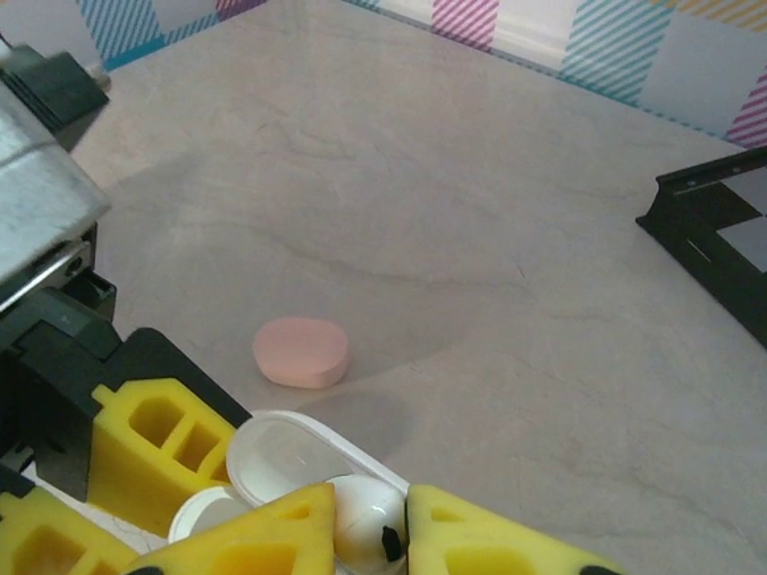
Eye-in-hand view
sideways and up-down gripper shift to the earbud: Left 1 millimeter / up 5 millimeters
